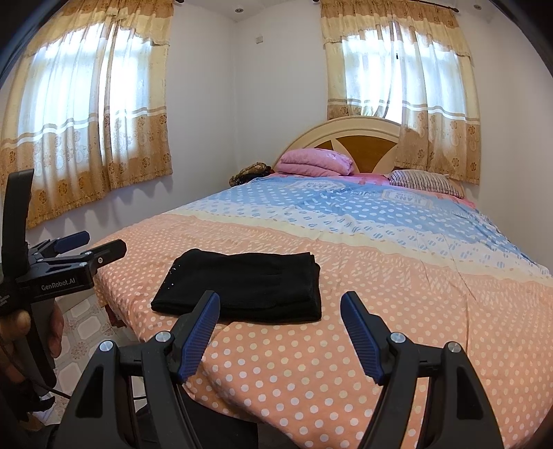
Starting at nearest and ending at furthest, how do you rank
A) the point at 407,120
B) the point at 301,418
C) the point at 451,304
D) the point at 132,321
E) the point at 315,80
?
the point at 301,418 < the point at 451,304 < the point at 132,321 < the point at 407,120 < the point at 315,80

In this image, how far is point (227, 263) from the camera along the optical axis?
15.34 inches

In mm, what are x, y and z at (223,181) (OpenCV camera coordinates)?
(-619, -636, 2255)

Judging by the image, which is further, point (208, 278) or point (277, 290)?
point (208, 278)

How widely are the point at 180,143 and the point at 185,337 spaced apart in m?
2.000

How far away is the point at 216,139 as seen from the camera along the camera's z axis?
6.608ft

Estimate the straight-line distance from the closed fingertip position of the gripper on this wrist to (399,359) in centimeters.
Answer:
8.4

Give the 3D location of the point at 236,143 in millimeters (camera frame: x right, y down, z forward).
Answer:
(-498, -1127, 2307)

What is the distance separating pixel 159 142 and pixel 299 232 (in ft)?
4.950

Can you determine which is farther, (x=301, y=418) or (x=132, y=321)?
(x=132, y=321)

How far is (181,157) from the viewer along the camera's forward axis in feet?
5.561

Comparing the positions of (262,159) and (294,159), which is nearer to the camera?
(294,159)

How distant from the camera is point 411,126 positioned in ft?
4.436

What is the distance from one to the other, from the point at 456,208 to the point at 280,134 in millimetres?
1779

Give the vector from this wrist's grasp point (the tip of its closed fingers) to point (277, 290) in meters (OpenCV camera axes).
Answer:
(-0.004, 0.044, 0.188)

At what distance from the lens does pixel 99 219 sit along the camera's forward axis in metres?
1.130

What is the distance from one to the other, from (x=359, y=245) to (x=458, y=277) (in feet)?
0.888

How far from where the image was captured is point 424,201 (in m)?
0.957

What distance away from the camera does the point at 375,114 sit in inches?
59.81

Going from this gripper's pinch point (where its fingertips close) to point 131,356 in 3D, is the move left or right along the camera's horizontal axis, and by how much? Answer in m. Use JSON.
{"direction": "left", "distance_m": 0.059}

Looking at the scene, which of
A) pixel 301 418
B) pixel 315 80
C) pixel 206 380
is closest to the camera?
pixel 301 418

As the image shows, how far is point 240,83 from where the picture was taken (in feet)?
6.497

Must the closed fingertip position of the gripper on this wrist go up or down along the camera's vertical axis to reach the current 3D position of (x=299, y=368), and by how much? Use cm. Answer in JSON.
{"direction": "down", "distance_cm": 12.5}

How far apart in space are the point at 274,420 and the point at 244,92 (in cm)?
266.8

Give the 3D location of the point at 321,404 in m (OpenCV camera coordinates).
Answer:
(0.047, 0.187, 0.181)

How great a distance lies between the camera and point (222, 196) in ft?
3.451

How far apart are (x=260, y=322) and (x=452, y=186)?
1.688 m
